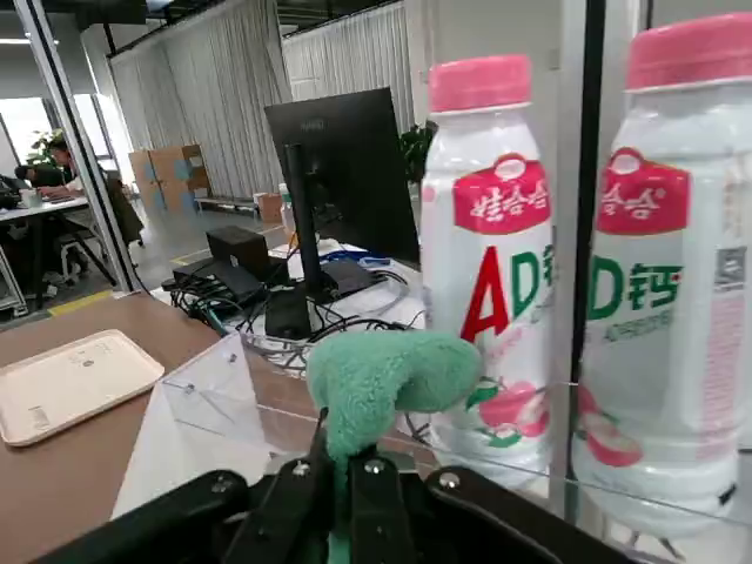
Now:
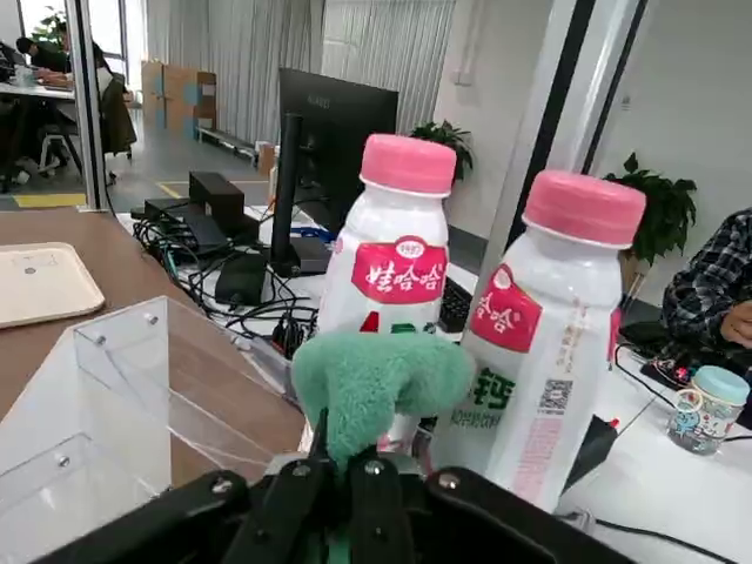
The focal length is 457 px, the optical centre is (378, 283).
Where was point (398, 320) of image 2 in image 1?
[517, 250]
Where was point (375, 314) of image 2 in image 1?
[492, 249]
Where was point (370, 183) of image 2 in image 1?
[445, 113]
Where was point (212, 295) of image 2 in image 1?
[264, 338]
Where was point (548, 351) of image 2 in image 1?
[709, 220]
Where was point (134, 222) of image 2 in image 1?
[169, 293]
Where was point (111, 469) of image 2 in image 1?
hidden
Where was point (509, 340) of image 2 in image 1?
[658, 222]
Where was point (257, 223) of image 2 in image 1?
[284, 261]
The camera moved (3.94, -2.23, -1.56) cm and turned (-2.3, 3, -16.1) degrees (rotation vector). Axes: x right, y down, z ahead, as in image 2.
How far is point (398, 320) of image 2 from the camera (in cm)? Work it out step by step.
Same point in image 1: (517, 250)
Lens distortion: small
Corrected for the turn = (517, 250) rotated by (2.3, -3, 16.1) degrees = (498, 268)
Parallax in x = 498 − 398 = 100 px
Pixels from centre = 498 − 378 = 120 px
Depth = (focal length × move right − pixels from centre × move ahead) / parallax = (457 × 3.94 − 120 × (-1.56)) / 100 = (1800.58 − (-187.2)) / 100 = 1987.78 / 100 = 19.9 cm
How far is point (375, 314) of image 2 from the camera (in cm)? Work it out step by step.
Same point in image 1: (492, 249)
Lens distortion: small
Corrected for the turn = (492, 249) rotated by (2.3, -3, 16.1) degrees = (475, 261)
Parallax in x = 475 − 375 = 100 px
Pixels from centre = 475 − 378 = 97 px
Depth = (focal length × move right − pixels from centre × move ahead) / parallax = (457 × 3.94 − 97 × (-1.56)) / 100 = (1800.58 − (-151.32)) / 100 = 1951.9 / 100 = 19.5 cm
